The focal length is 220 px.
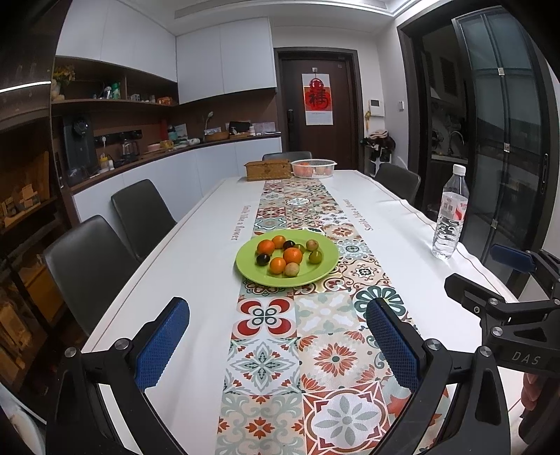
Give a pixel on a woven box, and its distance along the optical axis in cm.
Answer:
(268, 169), 117.9 cm

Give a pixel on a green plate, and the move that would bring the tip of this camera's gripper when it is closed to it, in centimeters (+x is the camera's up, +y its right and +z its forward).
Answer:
[317,277], offset (-3.7, 7.3, 25.3)

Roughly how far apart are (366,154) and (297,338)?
2.50 m

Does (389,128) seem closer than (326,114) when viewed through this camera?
Yes

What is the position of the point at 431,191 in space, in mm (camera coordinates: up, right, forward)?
(491, 1637, 1822)

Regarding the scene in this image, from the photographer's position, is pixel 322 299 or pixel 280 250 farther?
pixel 280 250

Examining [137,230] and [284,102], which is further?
[284,102]

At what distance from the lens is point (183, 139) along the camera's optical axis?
2.15 meters

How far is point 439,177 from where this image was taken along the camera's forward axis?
1759mm

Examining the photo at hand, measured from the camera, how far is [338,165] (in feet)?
8.33

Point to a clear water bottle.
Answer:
[450,214]

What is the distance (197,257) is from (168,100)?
2.12 meters

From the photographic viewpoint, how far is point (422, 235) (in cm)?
51.5

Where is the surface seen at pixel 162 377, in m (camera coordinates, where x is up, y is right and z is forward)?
(-0.200, -0.164, 0.229)

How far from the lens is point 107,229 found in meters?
0.71

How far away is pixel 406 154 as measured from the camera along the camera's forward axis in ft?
5.79

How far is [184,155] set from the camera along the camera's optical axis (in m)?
1.73

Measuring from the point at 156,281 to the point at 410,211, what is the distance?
0.82 metres

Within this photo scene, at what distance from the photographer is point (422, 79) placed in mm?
1277

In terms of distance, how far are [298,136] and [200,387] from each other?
2609 mm
